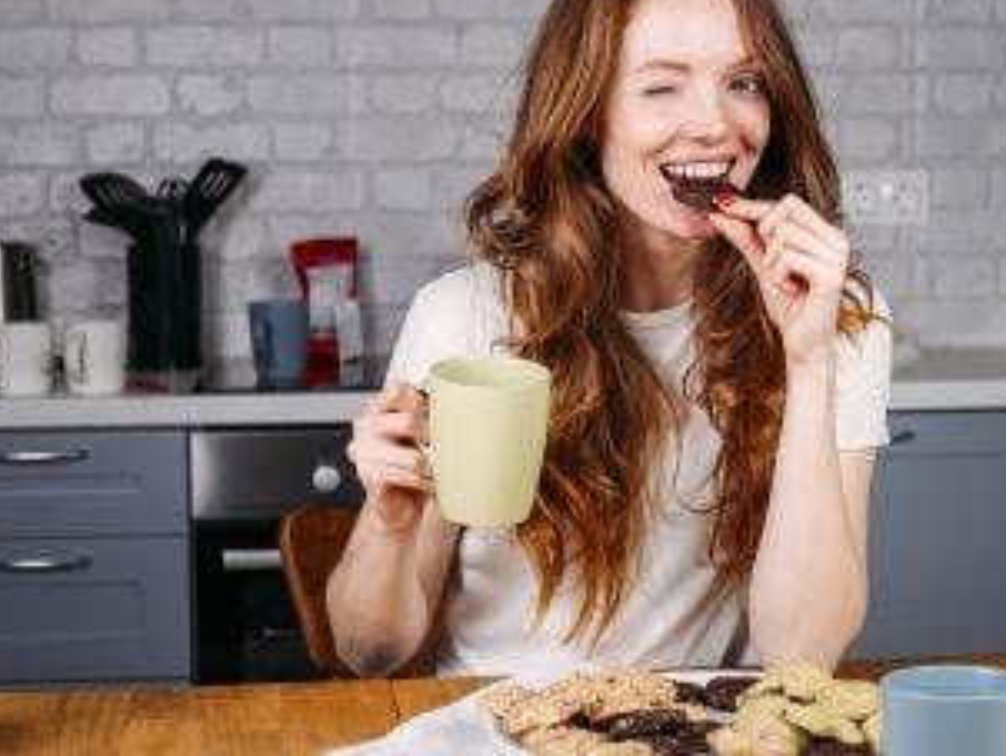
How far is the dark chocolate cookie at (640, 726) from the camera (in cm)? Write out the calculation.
Opposite edges: (604, 731), (687, 720)
Physical size ≈ 5.9 cm
Apparent size = √((687 − 604)² + (731 − 720)²) = 84 px
Focal length ≈ 2140 px
Distance from the camera = focal length × physical size ÷ apparent size = 2140 × 5.9 ÷ 84 = 150.3 cm
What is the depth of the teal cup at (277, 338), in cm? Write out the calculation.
Opposite edges: (275, 299), (282, 388)
Physical size ≈ 15.5 cm
Apparent size = √((282 − 275)² + (388 − 299)²) = 89 px
Distance from the camera = focal length × physical size ÷ apparent size = 2140 × 15.5 ÷ 89 = 372.7 cm
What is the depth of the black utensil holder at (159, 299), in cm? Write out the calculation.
Opposite edges: (160, 242), (163, 371)
Physical size ≈ 23.6 cm
Apparent size = √((163 − 160)² + (371 − 242)²) = 129 px
Distance from the camera = focal length × physical size ÷ apparent size = 2140 × 23.6 ÷ 129 = 391.5 cm
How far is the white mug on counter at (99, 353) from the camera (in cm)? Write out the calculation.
Opposite edges: (95, 319), (95, 395)
Physical size ≈ 12.4 cm
Apparent size = 395 − 319 = 76 px
Distance from the camera = focal length × physical size ÷ apparent size = 2140 × 12.4 ÷ 76 = 349.2 cm
